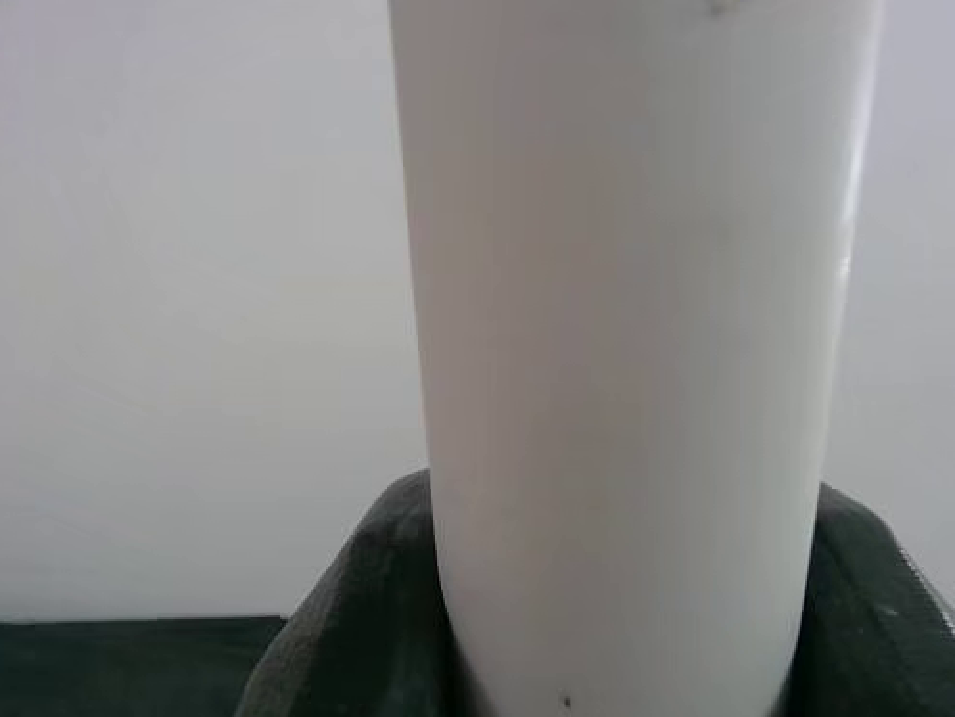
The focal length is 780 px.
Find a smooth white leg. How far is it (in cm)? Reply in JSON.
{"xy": [689, 405], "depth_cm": 5.5}
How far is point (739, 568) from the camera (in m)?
0.059
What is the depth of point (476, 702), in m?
0.066
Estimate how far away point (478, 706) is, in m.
0.066
